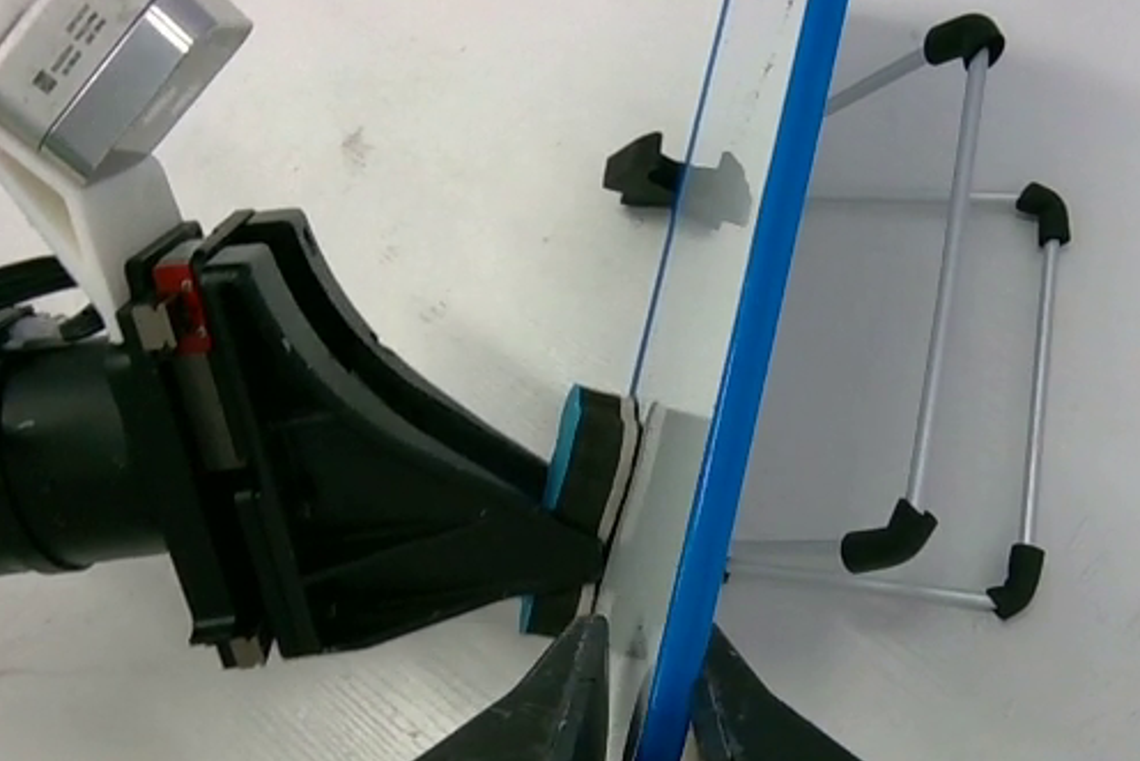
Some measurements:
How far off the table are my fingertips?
Approx. 0.180 m
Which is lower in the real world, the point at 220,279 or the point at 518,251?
The point at 518,251
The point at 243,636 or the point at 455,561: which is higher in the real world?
The point at 243,636
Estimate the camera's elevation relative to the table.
Approx. 0.326 m
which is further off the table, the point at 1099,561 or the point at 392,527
The point at 392,527
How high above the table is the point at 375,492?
Approx. 0.130 m
